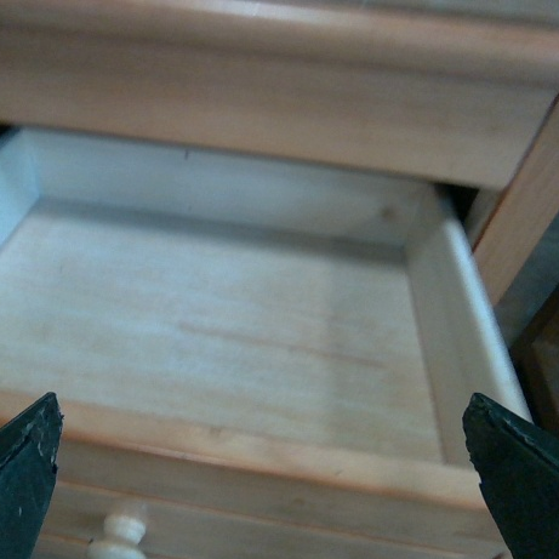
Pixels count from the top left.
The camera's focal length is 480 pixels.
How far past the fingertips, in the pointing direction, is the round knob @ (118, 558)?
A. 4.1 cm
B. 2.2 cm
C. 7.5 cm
A

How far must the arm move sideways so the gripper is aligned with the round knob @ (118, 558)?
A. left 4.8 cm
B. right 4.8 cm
A

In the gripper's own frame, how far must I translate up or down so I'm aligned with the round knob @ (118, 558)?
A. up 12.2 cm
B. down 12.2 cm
B

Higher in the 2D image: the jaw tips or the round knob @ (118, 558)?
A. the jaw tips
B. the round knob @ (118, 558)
A

